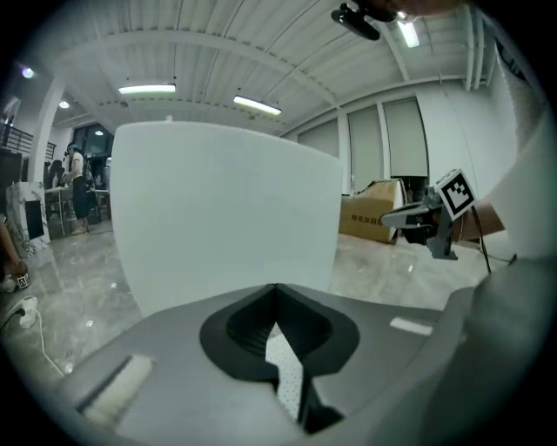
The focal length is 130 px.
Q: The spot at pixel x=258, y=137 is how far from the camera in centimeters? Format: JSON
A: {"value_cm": 29}
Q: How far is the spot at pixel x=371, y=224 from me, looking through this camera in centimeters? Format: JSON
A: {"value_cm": 122}
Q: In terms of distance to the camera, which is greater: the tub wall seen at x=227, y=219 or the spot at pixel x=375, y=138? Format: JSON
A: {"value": "spot at pixel x=375, y=138"}
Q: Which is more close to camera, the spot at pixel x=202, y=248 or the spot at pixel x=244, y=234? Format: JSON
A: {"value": "spot at pixel x=202, y=248"}
